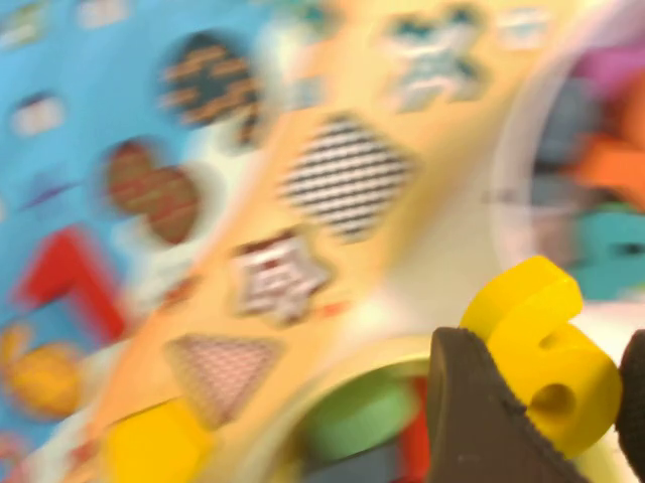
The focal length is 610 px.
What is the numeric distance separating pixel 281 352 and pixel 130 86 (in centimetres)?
10.4

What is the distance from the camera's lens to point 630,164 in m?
0.195

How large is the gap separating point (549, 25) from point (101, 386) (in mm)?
195

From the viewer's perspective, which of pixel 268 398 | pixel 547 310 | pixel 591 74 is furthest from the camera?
pixel 268 398

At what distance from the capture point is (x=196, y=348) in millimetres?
217

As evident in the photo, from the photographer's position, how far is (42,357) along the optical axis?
0.719ft

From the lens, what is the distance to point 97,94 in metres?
0.205

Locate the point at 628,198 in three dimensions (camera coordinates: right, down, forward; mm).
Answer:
(98, -16, 199)

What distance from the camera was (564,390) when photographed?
115 mm

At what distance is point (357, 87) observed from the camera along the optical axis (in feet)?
0.664

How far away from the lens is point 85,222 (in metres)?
0.210

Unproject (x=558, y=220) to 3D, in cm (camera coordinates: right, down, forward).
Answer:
(7.7, -0.9, 20.2)

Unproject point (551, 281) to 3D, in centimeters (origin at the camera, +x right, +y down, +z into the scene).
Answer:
(3.9, 0.6, 10.6)

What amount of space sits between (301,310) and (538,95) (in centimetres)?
10.5

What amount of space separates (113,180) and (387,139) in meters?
0.093

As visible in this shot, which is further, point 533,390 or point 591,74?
point 591,74

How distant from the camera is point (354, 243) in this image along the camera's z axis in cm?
21.0

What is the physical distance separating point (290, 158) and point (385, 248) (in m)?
0.044

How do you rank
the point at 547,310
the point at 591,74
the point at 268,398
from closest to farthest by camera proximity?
1. the point at 547,310
2. the point at 591,74
3. the point at 268,398

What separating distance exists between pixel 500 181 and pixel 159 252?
0.387 feet

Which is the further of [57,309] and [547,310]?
[57,309]

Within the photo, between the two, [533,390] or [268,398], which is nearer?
[533,390]

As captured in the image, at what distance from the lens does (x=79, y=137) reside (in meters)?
0.207
